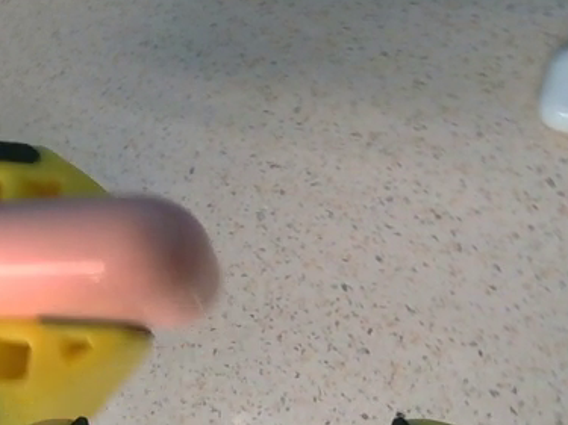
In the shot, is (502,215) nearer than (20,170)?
No

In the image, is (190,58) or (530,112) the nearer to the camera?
(530,112)

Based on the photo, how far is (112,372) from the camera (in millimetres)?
128

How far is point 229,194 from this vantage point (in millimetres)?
398

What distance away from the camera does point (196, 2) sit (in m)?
0.434

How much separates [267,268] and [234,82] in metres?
0.132

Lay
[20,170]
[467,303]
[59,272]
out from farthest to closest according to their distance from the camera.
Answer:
[467,303]
[20,170]
[59,272]

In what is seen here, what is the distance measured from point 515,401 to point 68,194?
0.261m

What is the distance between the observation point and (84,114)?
0.463 m

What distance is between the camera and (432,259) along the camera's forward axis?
33.9 centimetres

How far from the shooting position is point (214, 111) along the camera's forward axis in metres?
0.413

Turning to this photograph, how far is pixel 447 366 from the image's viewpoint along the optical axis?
32.7 centimetres

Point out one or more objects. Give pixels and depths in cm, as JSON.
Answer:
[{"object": "salmon-pink charging case", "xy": [68, 260], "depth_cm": 10.8}]

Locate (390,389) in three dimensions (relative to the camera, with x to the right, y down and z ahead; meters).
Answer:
(0.059, 0.100, 0.337)

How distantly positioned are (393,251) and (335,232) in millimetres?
37

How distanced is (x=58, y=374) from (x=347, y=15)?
31.8 cm

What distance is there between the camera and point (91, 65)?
46.8cm

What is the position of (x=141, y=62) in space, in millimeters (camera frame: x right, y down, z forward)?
(-109, -114, 447)
